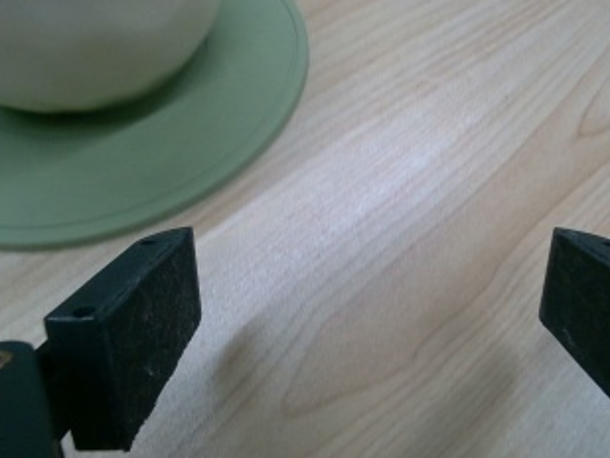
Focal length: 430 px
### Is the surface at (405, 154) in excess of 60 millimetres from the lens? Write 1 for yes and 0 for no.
1

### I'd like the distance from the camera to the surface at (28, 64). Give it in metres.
approx. 0.11 metres

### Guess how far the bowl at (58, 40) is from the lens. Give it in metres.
approx. 0.10 metres

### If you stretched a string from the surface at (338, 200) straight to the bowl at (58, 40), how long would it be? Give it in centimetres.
approx. 8 centimetres

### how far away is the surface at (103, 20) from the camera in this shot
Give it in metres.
approx. 0.10 metres

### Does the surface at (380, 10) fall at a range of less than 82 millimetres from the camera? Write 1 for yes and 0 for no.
0

